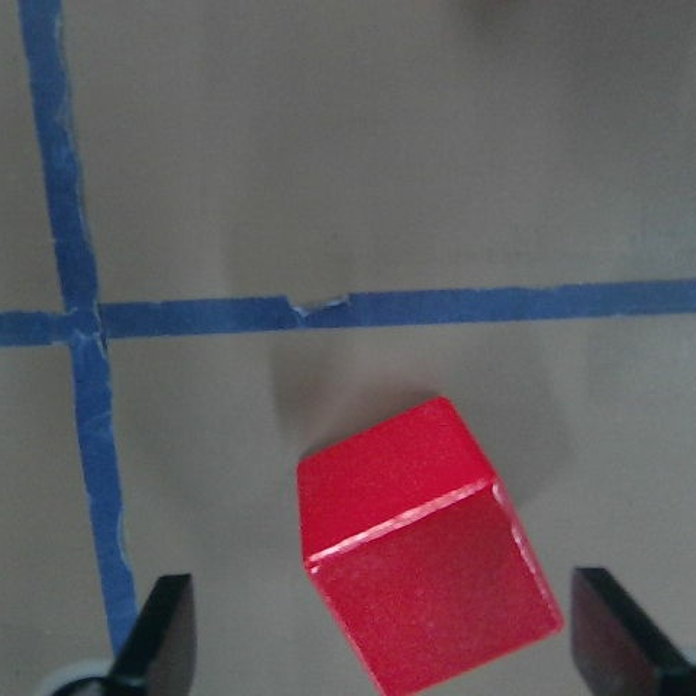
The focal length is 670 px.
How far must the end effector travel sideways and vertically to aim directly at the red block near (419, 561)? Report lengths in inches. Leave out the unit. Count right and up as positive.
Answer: (+0.4, +0.4)
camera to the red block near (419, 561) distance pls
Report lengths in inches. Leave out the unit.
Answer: 6.1
